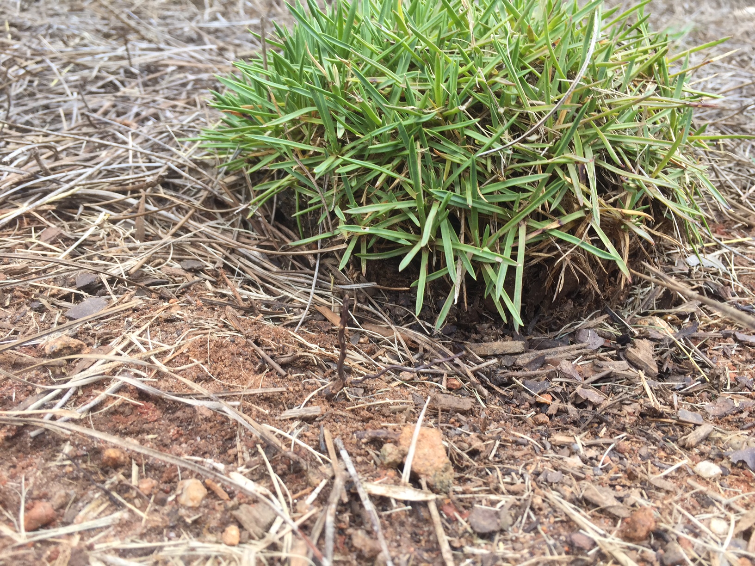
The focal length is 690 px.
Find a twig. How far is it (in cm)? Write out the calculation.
Pixel: (408, 368)
Opposite edges: (351, 382), (463, 354)
Size in pixels = √((463 − 351)² + (382 − 354)²) = 115 px
Physical size ≈ 3.7 cm
Distance from the camera = focal length × physical size / size in pixels = 690 × 3.7 / 115 = 22.2 cm
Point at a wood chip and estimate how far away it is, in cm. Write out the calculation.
Pixel: (497, 348)
Opposite edges: (467, 347), (523, 346)
Size in pixels = √((523 − 467)² + (347 − 346)²) = 56 px
Physical size ≈ 1.9 cm
Distance from the camera = focal length × physical size / size in pixels = 690 × 1.9 / 56 = 23.4 cm
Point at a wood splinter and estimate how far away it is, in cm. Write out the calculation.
Pixel: (341, 354)
Opposite edges: (333, 397), (347, 294)
Size in pixels = √((347 − 333)² + (397 − 294)²) = 104 px
Physical size ≈ 3.2 cm
Distance from the camera = focal length × physical size / size in pixels = 690 × 3.2 / 104 = 21.2 cm
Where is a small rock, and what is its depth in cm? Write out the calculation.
Pixel: (429, 457)
Opposite edges: (412, 425), (447, 491)
Size in pixels = √((447 − 412)² + (491 − 425)²) = 75 px
Physical size ≈ 2.0 cm
Distance from the camera = focal length × physical size / size in pixels = 690 × 2.0 / 75 = 18.4 cm
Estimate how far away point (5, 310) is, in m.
0.223
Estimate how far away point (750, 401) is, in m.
0.220
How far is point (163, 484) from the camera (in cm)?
17.5
